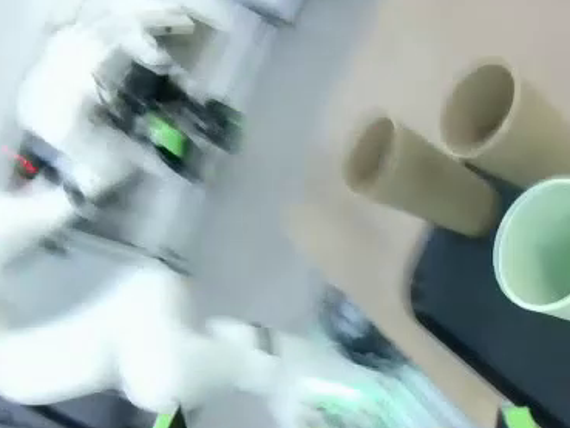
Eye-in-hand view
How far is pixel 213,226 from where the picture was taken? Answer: The camera sees pixel 213,226 at a depth of 13.2 ft.
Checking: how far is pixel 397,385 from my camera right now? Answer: Measured from the camera, pixel 397,385 is 2.8 ft away.
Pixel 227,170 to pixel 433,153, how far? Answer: The actual distance between pixel 227,170 and pixel 433,153 is close to 11.9 ft.
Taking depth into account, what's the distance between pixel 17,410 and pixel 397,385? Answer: Between pixel 17,410 and pixel 397,385, the distance is 15.1 ft.
